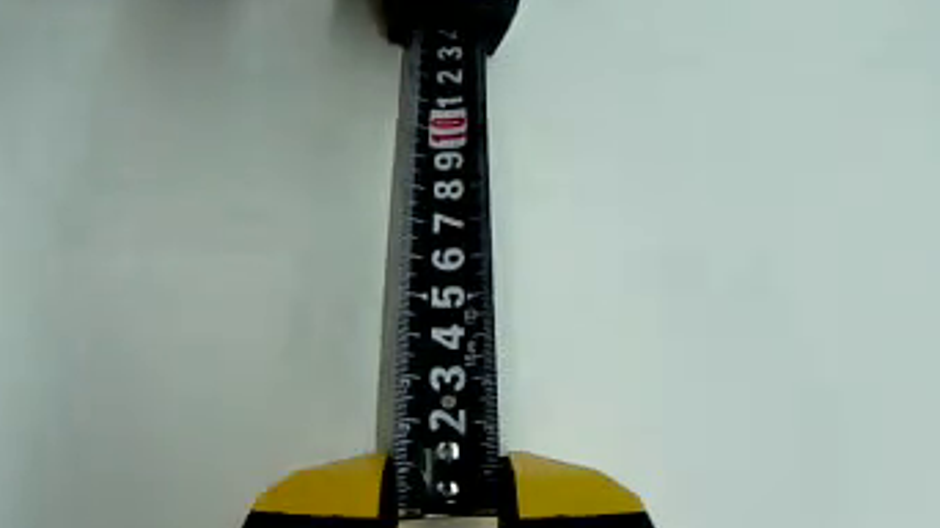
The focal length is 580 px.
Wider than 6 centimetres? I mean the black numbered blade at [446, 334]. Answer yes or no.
no
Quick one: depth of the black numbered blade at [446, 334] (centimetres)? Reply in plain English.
In camera coordinates, the black numbered blade at [446, 334] has a depth of 13 centimetres.
